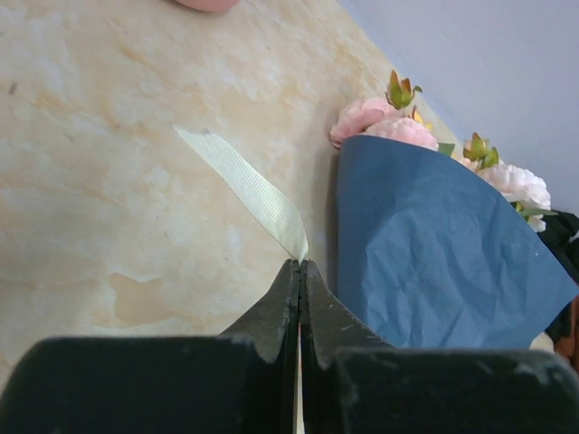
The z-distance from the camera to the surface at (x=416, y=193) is 27.8 centimeters.
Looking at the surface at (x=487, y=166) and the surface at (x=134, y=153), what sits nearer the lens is the surface at (x=134, y=153).
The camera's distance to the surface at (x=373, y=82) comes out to 49.7 centimeters.
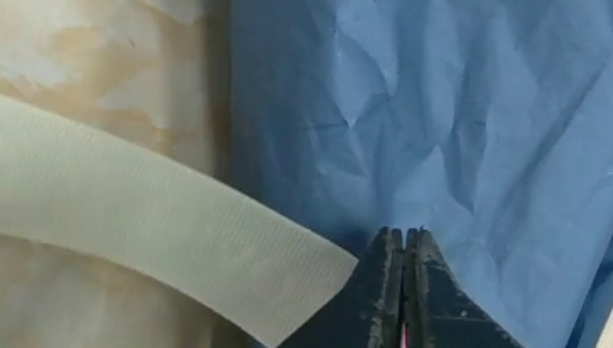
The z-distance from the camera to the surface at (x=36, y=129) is 15.0 centimeters.
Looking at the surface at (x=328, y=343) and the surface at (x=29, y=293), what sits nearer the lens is the surface at (x=328, y=343).
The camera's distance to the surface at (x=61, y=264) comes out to 15.8 centimeters.
